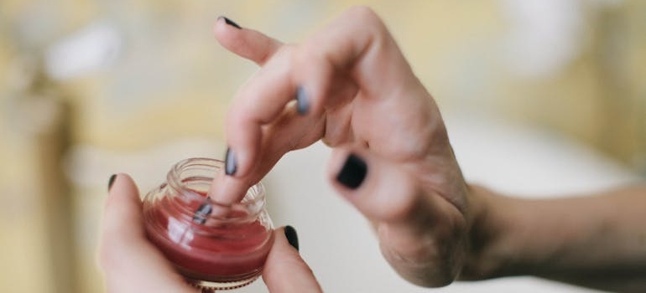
(1) How much jaw opening does the glass jar at pixel (207, 227) require, in mm?
Solution: A gripper closing on the glass jar at pixel (207, 227) needs an opening of about 49 mm.
(2) How long is the jar rim please, in mm?
Solution: In real life, the jar rim is about 39 mm long.
